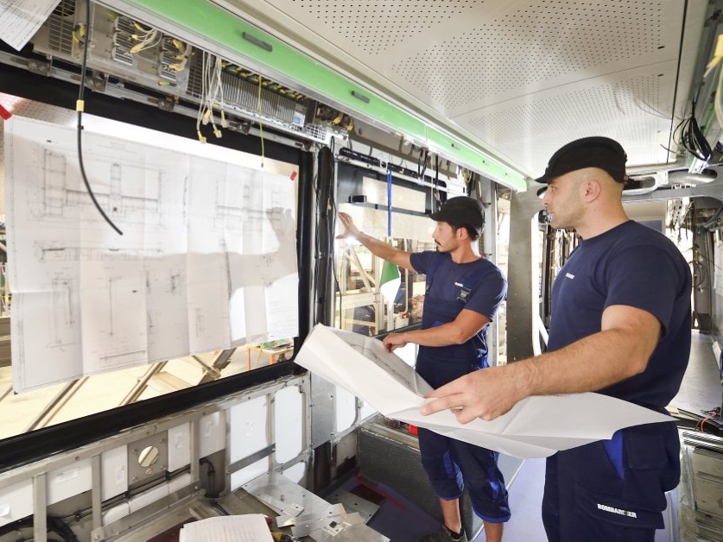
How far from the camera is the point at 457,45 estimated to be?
1278 mm

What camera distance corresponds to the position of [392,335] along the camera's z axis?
193cm

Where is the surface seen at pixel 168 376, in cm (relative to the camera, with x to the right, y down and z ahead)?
(-96, 52, 176)

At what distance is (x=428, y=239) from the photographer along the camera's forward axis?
3307 millimetres

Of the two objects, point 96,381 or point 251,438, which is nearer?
point 96,381

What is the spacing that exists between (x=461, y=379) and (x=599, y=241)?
86 cm

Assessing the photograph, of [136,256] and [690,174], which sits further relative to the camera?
[690,174]

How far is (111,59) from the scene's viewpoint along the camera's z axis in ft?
3.96

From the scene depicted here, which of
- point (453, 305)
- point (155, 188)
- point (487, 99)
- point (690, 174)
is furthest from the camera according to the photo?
point (690, 174)

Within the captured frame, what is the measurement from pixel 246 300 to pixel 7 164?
1.00 metres

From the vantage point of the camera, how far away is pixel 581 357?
87 cm

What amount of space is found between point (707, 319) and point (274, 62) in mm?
10486

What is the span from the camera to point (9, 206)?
1091 millimetres

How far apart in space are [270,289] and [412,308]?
72.1 inches

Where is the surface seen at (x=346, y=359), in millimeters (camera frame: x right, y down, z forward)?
(-51, 270, 1130)

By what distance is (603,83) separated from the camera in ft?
5.10

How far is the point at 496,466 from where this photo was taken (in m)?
2.05

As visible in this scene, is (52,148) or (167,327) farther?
(167,327)

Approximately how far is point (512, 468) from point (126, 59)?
3186 mm

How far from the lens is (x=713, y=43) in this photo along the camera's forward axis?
1289mm

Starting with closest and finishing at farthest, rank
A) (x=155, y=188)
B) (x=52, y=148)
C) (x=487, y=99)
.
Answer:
(x=52, y=148)
(x=155, y=188)
(x=487, y=99)

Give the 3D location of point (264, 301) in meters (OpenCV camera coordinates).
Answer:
(-0.51, 0.16, 1.88)

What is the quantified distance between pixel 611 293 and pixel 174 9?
1480 millimetres
